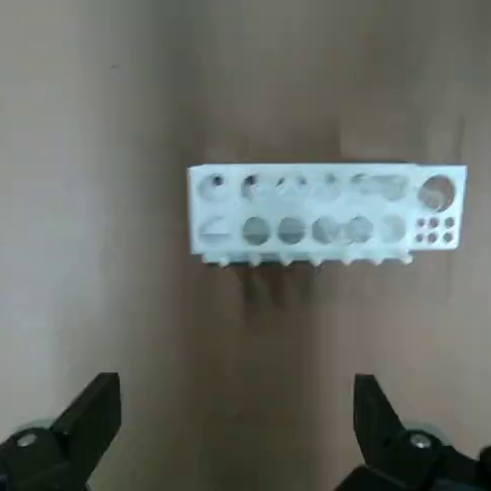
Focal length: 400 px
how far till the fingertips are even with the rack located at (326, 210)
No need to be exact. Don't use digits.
one hundred sixty-six millimetres
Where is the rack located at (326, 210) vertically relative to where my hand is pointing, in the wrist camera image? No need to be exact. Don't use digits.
sixty-two millimetres up
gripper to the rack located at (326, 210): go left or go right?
right
